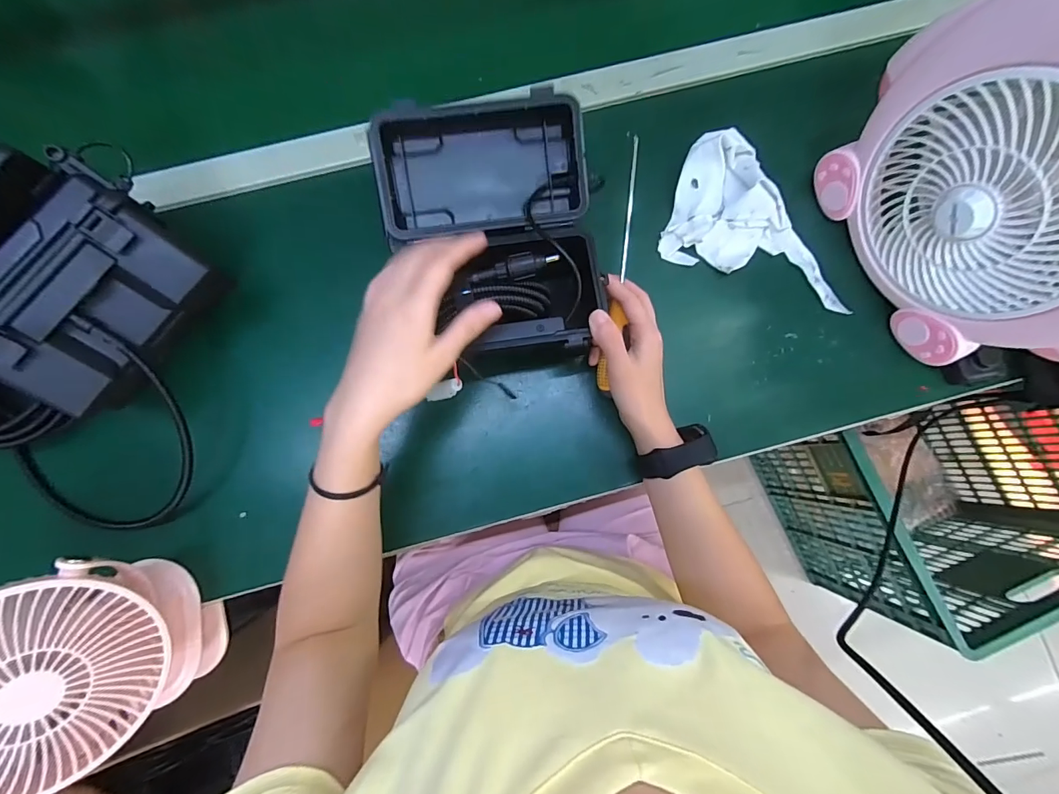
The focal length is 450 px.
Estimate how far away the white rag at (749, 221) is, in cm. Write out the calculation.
Opposite edges: (658, 253), (850, 311)
Physical size: about 20.6 cm
Size in pixels = sqrt((850 - 658)^2 + (311 - 253)^2) = 201 px
Depth = focal length * physical size / size in pixels = 450 * 20.6 / 201 = 46.1 cm
